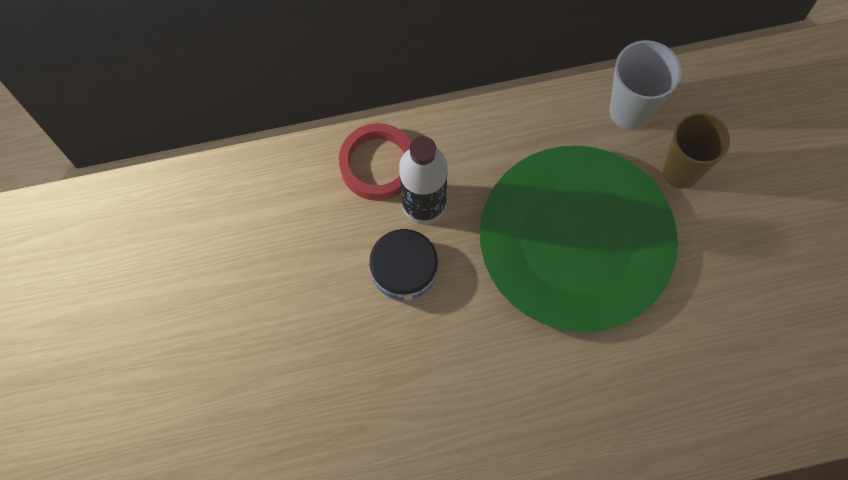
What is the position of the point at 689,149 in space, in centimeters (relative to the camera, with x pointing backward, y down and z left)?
(-125.1, -11.7, -34.2)

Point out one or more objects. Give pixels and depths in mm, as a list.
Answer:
- cup [697,145]: 1236 mm
- plate [578,238]: 1233 mm

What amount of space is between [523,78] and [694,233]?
0.914m

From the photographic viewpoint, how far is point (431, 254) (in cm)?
119.5

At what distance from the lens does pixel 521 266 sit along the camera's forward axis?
121.8 centimetres

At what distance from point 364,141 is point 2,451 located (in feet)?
1.915

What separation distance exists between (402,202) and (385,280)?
0.354ft

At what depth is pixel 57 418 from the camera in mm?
1168

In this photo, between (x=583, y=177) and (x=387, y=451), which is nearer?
(x=387, y=451)

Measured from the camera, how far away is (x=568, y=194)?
4.110ft

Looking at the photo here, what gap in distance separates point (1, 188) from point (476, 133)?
1184 millimetres

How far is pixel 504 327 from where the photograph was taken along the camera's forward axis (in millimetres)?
1200

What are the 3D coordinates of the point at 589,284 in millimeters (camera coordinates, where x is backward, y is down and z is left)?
(-1213, 56, -207)

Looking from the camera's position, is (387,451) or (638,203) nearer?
(387,451)

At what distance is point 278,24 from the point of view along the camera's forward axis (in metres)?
1.685

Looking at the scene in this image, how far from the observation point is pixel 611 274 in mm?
1217

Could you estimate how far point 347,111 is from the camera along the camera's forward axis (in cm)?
204.4

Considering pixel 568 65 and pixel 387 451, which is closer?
pixel 387 451
